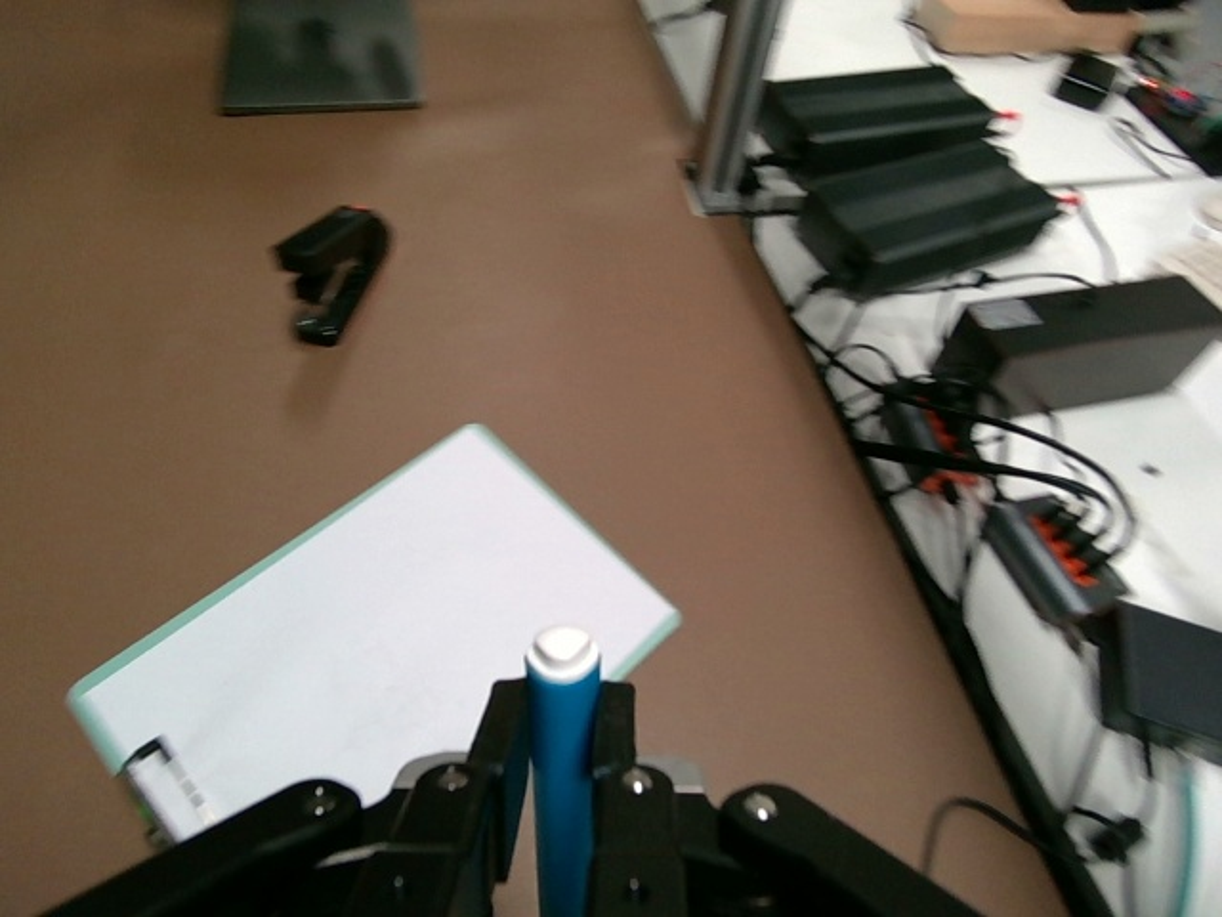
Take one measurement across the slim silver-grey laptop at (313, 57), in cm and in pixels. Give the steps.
True size ≈ 20.9 cm
Edge pixels: (226, 57), (417, 57)
Apparent size = 417 - 226 = 191 px
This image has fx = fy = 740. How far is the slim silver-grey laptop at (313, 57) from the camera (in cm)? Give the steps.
Depth = focal length * true size / apparent size = 740 * 20.9 / 191 = 81.0 cm
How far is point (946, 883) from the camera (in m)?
0.424
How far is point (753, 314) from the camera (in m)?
0.680
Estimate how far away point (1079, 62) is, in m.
1.008
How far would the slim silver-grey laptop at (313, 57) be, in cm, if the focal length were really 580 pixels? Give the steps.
Depth = focal length * true size / apparent size = 580 * 20.9 / 191 = 63.5 cm
